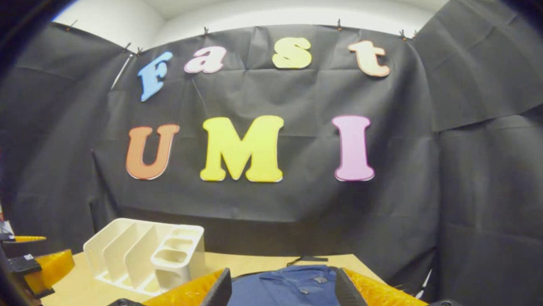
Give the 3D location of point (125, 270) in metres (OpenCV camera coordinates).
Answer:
(-0.482, 0.382, 0.447)

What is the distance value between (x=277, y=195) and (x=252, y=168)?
157 millimetres

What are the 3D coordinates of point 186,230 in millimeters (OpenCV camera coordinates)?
(-275, 265, 590)

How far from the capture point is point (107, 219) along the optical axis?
0.84m

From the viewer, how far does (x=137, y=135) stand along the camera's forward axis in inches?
37.47

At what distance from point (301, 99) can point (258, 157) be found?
35.0 centimetres

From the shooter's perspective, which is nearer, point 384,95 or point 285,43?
point 384,95

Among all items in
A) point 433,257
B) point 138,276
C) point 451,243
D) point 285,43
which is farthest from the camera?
point 285,43

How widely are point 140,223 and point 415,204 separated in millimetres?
1076

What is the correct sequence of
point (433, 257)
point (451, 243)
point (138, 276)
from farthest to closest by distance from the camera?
point (433, 257)
point (451, 243)
point (138, 276)

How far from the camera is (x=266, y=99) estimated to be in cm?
93.5

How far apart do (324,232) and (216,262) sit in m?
0.46

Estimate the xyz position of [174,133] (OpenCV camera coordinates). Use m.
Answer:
(-0.458, -0.123, 0.935)

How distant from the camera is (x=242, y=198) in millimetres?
822

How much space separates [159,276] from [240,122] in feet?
2.39

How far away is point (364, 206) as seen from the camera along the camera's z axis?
0.77 m

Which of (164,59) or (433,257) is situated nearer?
(433,257)

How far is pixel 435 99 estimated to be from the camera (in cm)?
73.6

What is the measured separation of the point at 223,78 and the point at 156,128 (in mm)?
427

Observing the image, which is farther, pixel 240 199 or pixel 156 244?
pixel 240 199

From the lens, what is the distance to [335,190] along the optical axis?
0.78 m

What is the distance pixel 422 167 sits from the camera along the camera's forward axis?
73.5 centimetres

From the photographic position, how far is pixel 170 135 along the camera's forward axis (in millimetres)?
934
